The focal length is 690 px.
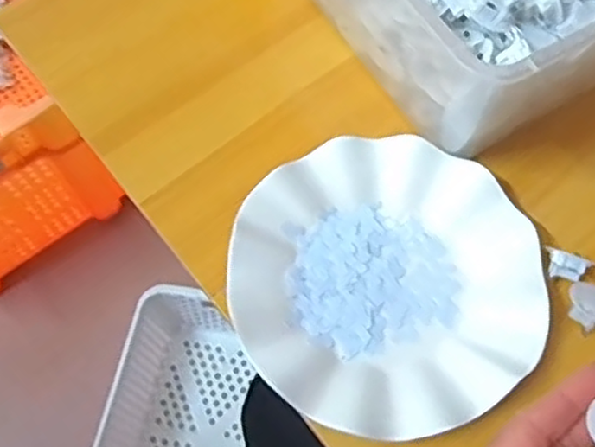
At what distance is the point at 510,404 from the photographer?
395 mm

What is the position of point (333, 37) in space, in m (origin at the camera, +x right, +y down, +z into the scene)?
(0.027, -0.140, 0.512)

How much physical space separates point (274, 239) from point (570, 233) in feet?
0.629

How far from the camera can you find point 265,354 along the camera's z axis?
397 mm

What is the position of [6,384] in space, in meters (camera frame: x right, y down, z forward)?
(-0.477, 0.263, 1.156)

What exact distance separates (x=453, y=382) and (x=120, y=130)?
0.902ft

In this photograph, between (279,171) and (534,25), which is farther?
(279,171)

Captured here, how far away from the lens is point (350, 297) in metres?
0.422

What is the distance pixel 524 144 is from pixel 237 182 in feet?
0.661

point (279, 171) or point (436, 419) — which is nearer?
point (436, 419)

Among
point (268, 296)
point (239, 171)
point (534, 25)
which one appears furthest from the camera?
point (239, 171)

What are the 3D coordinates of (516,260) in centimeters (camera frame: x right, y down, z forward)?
(13.3, 2.3, 41.9)

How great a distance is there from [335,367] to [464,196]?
5.35 inches

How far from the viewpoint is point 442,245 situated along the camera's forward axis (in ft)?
1.434

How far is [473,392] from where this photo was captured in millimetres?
387

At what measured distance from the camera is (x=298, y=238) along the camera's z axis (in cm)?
43.6

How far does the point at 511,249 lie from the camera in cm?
42.3

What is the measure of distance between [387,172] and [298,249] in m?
0.077

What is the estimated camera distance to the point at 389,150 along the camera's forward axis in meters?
0.447

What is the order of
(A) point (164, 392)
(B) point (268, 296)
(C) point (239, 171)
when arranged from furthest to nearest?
(A) point (164, 392) > (C) point (239, 171) > (B) point (268, 296)

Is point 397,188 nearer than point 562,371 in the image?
No

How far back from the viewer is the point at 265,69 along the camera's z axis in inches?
20.02
